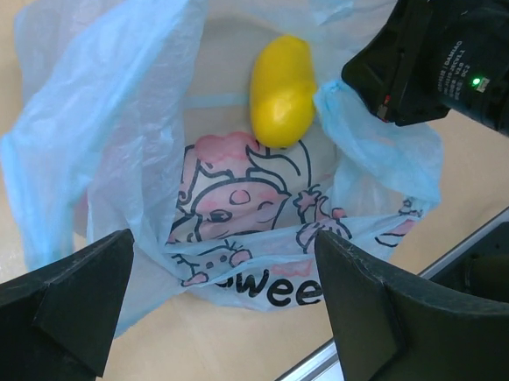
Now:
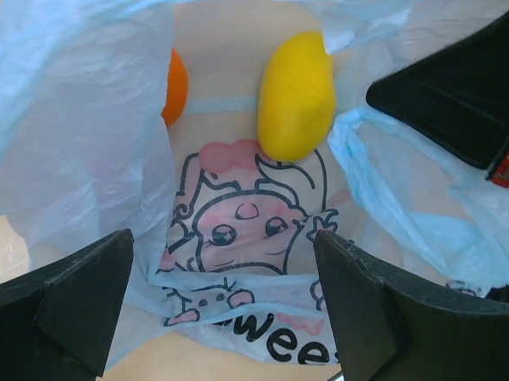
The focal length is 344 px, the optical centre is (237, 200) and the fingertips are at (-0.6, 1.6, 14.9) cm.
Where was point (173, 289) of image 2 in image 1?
[182, 257]
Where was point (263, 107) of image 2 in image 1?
[254, 101]
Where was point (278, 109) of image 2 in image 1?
[267, 103]
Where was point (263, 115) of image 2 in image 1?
[254, 109]
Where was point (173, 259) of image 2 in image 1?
[174, 236]
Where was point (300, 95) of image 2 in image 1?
[287, 90]
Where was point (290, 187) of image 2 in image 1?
[278, 175]
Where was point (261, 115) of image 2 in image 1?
[253, 107]
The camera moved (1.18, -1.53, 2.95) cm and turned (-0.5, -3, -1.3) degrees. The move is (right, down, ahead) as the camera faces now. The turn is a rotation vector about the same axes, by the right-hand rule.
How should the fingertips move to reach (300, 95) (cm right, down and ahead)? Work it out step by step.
In image 1: (287, 90)
Lens distortion: small
Without the rotation = (287, 90) rotated by (0.5, 3, 1.3) degrees = (308, 87)
Shift in x = 308 - 300 = 8 px, too small to triangulate
Depth: about 28.1 cm
Right of the camera = (x - centre x) * depth / focal length = (300 - 237) * 28.1 / 344 = 5.1 cm
Down from the camera = (y - centre y) * depth / focal length = (95 - 200) * 28.1 / 344 = -8.6 cm
From the fingertips = (right, down, depth) - fingertips = (5.1, -8.6, 28.1) - (-0.6, 1.6, 14.9) = (5.7, -10.2, 13.2) cm
Between the fingers? no
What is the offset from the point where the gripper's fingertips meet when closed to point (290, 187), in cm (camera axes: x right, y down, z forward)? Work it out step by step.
In image 1: (278, 175)
Lens distortion: small
Without the rotation = (278, 175) rotated by (0.5, 3, 1.3) degrees = (297, 173)
Shift in y = 173 - 187 = -14 px
Pixels from centre = 173 - 200 = -27 px
Depth = (focal length * move down - pixels from centre * move ahead) / shift = (344 * (-1.53) - (-27) * 2.95) / (-14) = (-526.32 - (-79.65)) / (-14) = -446.67 / (-14) = 31.9 cm
Right of the camera = (x - centre x) * depth / focal length = (290 - 237) * 31.9 / 344 = 4.9 cm
Down from the camera = (y - centre y) * depth / focal length = (187 - 200) * 31.9 / 344 = -1.2 cm
From the fingertips = (right, down, depth) - fingertips = (4.9, -1.2, 31.9) - (-0.6, 1.6, 14.9) = (5.5, -2.8, 17.0) cm
Between the fingers? no
